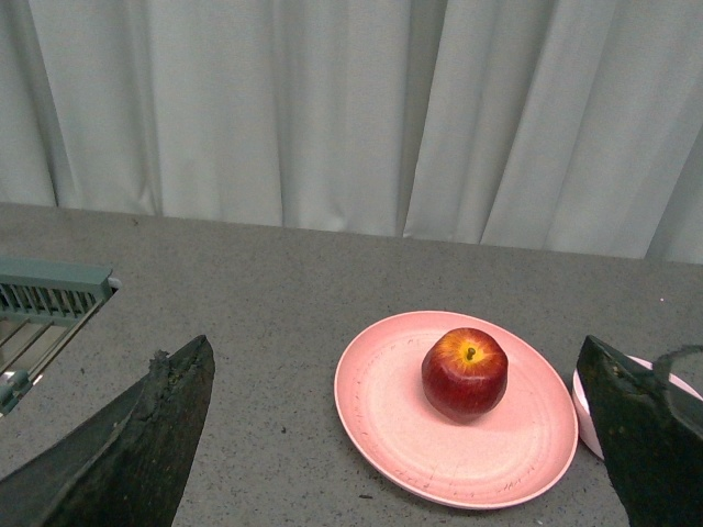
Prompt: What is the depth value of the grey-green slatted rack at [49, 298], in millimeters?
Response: 617 mm or so.

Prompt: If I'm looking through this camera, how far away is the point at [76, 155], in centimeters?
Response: The depth is 70.3 cm.

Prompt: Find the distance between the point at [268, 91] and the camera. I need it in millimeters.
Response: I'd say 628 mm.

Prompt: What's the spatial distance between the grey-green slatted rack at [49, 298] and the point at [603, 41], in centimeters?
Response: My estimate is 81.6 cm.

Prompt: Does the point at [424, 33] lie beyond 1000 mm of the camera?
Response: no

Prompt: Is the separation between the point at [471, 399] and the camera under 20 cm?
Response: no

